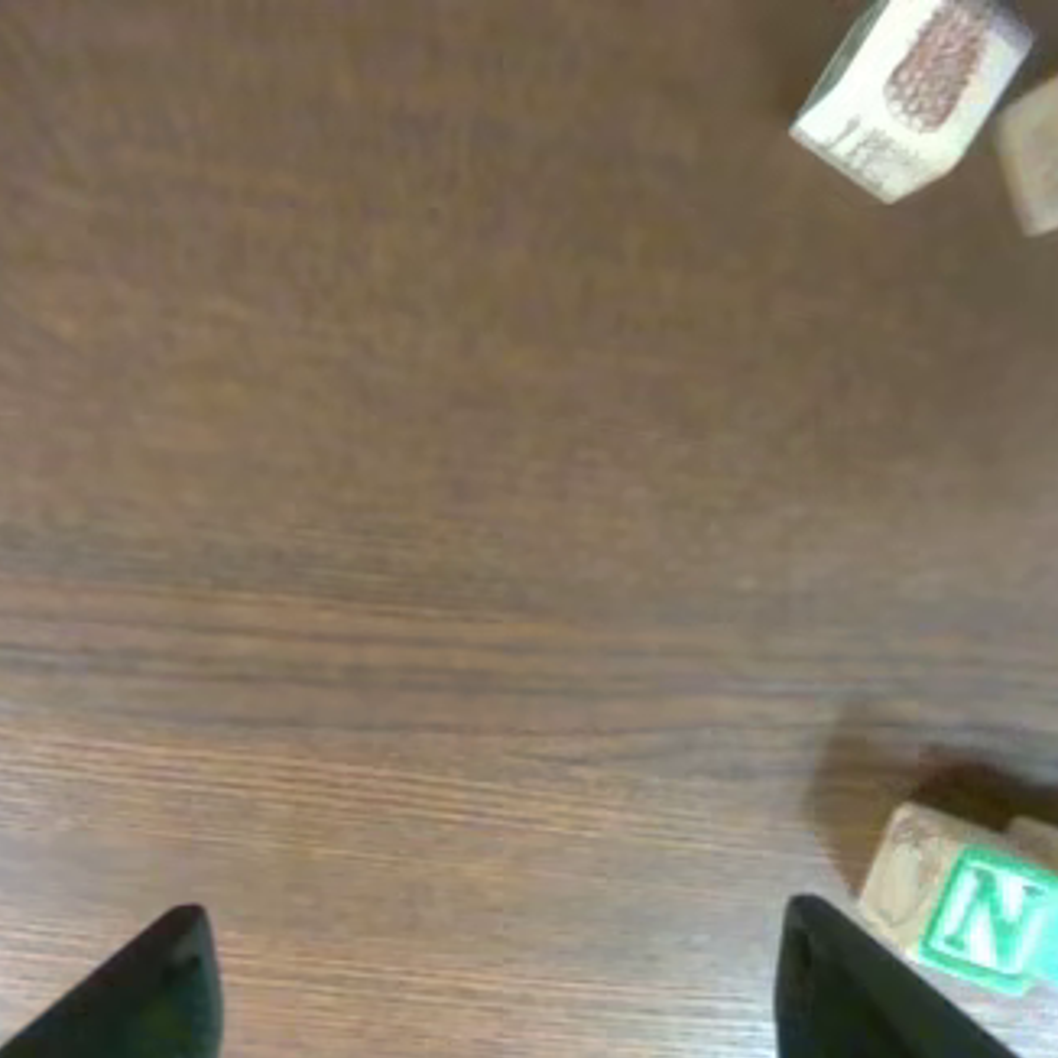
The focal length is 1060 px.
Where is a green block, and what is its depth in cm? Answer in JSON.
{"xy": [1004, 897], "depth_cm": 23.8}
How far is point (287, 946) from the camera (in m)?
0.257
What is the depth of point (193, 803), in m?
0.251
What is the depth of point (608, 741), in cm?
25.8
